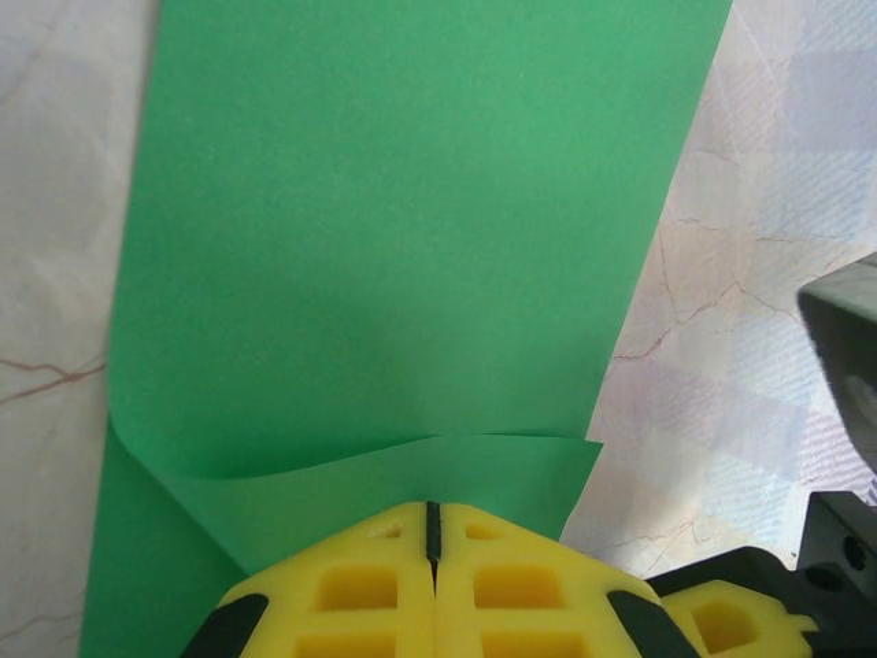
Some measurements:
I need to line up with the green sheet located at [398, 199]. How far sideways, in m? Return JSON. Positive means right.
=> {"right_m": -0.005}
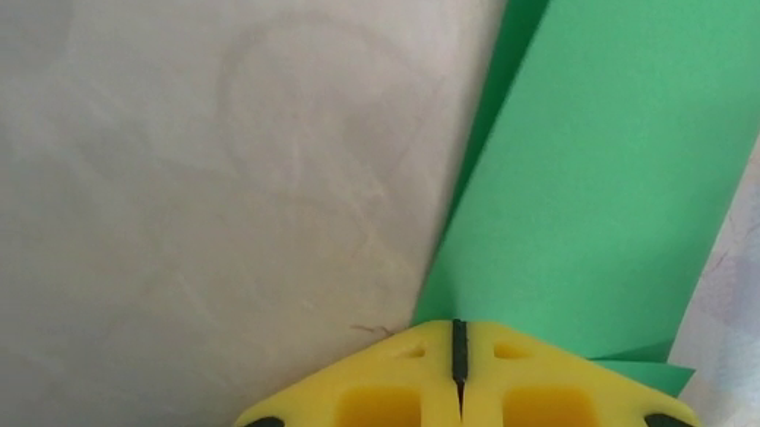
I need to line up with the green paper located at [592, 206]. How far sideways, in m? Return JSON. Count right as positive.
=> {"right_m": 0.025}
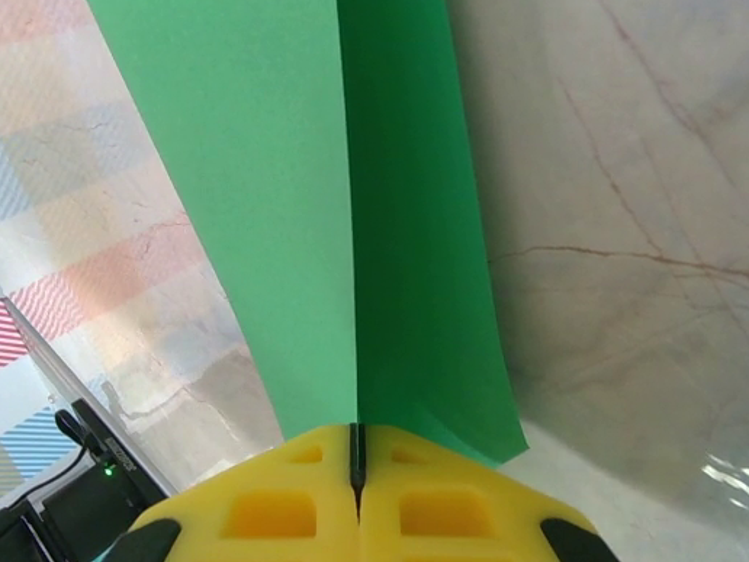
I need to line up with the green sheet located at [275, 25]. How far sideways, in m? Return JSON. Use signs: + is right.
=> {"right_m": -0.013}
